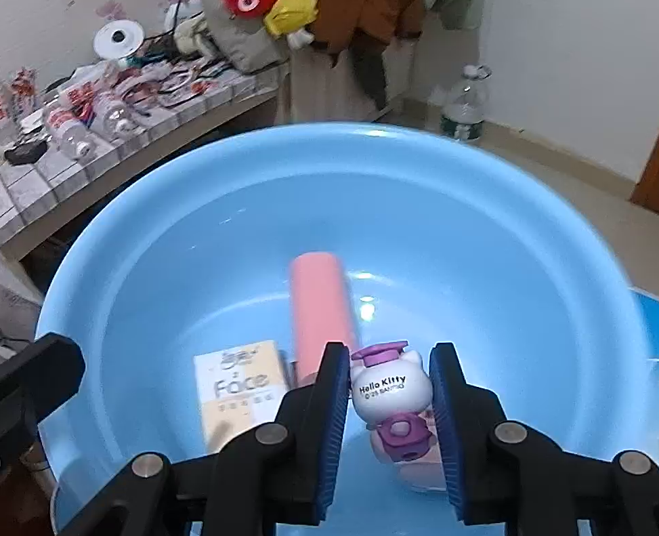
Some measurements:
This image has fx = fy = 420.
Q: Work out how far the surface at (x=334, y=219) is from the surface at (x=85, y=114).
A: 79.8 centimetres
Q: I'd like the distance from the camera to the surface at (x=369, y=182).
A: 25.4 centimetres
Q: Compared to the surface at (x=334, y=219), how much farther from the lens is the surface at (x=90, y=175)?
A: 40.7 centimetres
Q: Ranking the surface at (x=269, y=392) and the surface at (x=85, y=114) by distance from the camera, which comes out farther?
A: the surface at (x=85, y=114)
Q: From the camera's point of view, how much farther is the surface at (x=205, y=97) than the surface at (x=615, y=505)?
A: 76.2 centimetres
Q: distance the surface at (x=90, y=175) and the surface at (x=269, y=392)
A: 67.3 centimetres
